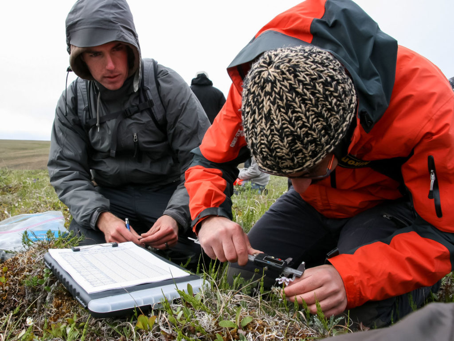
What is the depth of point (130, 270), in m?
0.714
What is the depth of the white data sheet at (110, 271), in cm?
84.8
